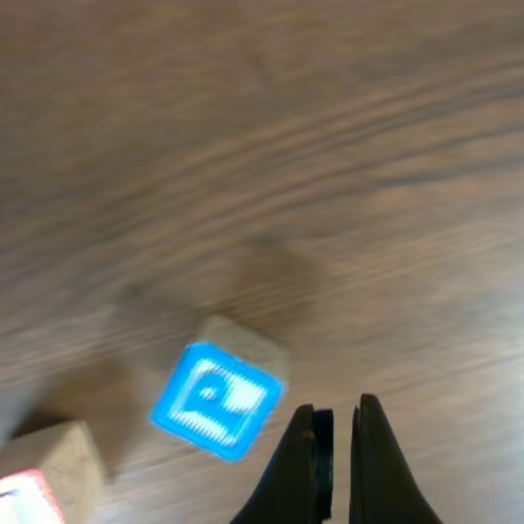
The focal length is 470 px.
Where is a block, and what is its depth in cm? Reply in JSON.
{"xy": [226, 387], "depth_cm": 13.9}
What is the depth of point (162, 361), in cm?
16.8
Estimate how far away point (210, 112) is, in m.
0.156
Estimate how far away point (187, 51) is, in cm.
15.2
